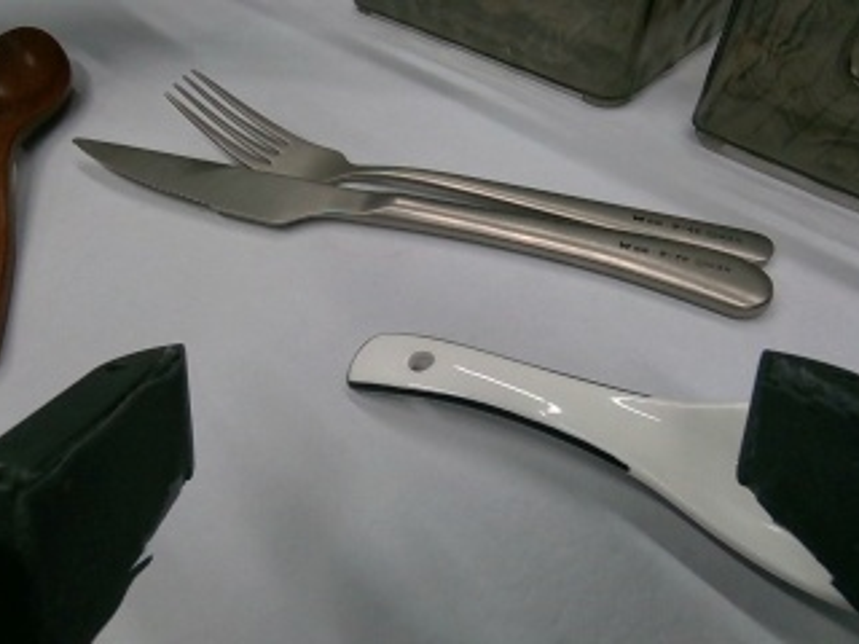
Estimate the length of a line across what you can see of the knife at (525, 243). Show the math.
Actual span: about 21.6 cm
Edges: (97, 159), (771, 292)
Span in pixels = sqrt((771 - 97)^2 + (292 - 159)^2) = 687 px
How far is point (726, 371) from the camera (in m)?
0.138
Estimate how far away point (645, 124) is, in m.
0.200
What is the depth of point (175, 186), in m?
0.194
